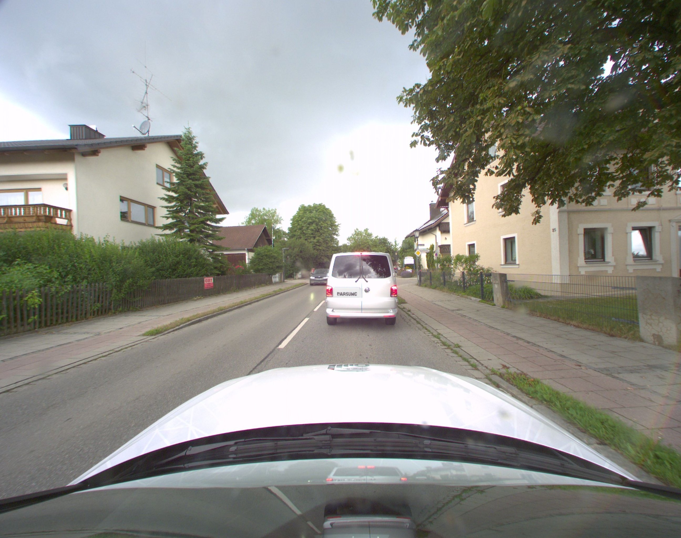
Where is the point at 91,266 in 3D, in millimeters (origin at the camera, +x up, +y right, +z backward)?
(41, -8299, -8331)

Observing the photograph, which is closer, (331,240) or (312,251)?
(312,251)

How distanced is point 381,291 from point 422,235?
39037 mm

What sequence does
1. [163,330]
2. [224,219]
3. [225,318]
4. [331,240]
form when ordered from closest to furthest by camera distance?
1. [163,330]
2. [225,318]
3. [224,219]
4. [331,240]

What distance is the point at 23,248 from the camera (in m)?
8.35

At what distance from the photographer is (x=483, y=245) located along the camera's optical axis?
1548cm

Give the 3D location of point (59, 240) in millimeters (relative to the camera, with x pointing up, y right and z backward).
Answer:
(952, -10103, -8997)

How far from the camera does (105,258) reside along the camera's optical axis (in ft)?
27.3

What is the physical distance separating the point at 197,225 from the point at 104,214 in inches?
160

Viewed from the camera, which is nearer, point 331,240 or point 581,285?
point 581,285

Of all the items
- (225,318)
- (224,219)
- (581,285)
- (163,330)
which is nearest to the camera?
(163,330)

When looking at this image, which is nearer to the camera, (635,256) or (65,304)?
(65,304)

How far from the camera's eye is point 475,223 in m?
16.2

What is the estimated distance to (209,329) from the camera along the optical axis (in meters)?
6.66

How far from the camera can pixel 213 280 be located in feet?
46.7

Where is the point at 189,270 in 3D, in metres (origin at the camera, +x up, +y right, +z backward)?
(-0.16, -7.91, -12.90)

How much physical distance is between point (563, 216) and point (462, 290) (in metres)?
4.78

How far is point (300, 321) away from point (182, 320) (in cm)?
338

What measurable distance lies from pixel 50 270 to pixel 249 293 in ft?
28.5

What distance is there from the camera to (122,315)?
27.3ft

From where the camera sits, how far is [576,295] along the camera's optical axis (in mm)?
9844

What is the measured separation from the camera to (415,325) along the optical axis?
6840mm

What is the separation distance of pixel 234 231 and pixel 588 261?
42985 mm
